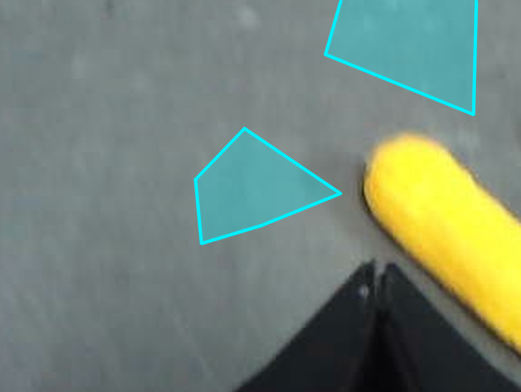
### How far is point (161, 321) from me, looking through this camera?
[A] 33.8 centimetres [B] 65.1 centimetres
A

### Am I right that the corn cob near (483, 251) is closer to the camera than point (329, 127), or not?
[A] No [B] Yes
B

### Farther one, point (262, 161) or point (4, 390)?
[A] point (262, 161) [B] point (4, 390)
A

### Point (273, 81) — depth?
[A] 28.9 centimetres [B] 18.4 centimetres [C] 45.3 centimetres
C

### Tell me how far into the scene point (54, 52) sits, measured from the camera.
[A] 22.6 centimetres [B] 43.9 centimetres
B

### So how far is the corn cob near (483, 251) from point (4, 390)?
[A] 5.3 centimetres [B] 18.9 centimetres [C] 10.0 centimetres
B

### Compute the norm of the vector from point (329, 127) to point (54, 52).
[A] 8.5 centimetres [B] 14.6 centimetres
B

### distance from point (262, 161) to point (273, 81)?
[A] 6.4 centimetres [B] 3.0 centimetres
A

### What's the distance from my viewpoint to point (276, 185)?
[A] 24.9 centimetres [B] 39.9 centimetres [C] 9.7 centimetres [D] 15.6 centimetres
B

